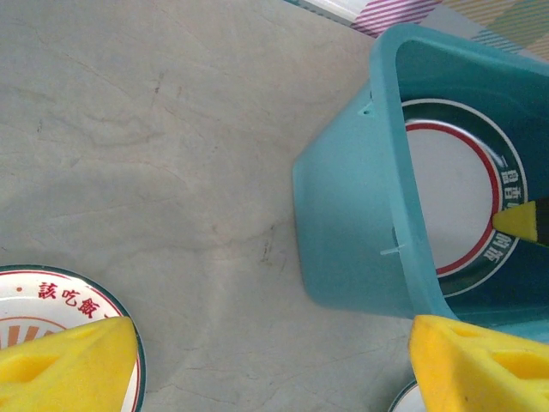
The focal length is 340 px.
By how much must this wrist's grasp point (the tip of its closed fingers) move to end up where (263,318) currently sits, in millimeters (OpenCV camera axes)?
(-7, 75, 238)

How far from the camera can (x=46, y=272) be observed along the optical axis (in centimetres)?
25.6

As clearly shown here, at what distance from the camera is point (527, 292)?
31.5cm

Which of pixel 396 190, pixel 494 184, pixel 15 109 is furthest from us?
pixel 494 184

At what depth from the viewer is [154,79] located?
35.1cm

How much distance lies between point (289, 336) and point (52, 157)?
10.86 inches

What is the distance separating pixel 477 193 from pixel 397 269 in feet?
0.571

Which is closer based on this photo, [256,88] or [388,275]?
[388,275]

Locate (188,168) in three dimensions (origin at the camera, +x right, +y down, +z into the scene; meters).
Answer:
(-0.082, -0.039, 0.340)

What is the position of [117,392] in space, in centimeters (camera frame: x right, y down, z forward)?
(-3.8, 4.7, 8.5)

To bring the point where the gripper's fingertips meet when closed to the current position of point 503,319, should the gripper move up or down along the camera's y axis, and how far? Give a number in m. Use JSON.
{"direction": "down", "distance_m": 0.045}

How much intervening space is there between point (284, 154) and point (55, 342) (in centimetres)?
33.4

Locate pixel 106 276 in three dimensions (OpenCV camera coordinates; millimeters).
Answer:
(-139, 60, 287)

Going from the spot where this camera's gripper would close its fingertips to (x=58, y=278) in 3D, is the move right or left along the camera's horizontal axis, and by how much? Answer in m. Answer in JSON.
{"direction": "left", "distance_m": 0.165}

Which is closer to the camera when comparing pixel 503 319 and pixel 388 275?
pixel 388 275

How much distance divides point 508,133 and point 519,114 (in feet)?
0.079

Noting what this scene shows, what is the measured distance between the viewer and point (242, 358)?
0.313 metres

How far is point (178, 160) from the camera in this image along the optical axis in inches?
13.32

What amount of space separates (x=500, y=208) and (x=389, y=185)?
0.190 meters

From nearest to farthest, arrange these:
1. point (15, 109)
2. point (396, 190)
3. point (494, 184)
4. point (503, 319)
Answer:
point (396, 190), point (503, 319), point (15, 109), point (494, 184)

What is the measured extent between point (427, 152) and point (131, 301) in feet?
0.980

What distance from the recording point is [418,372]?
0.298 feet

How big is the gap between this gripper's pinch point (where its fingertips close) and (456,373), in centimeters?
4.5

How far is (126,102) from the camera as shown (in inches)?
13.10

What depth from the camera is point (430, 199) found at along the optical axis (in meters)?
0.313

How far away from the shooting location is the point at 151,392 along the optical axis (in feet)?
0.911

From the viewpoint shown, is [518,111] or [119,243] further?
[518,111]
